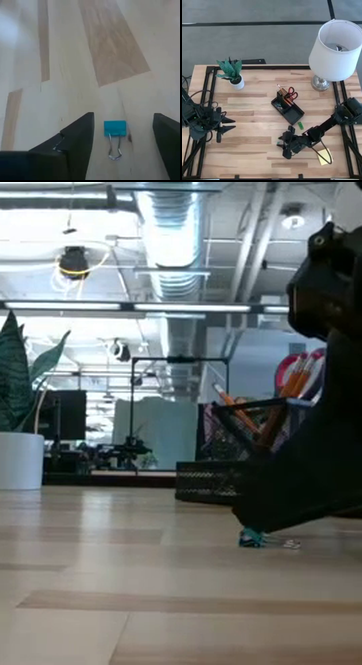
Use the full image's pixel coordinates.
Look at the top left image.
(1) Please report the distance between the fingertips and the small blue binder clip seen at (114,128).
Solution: around 1.1 cm
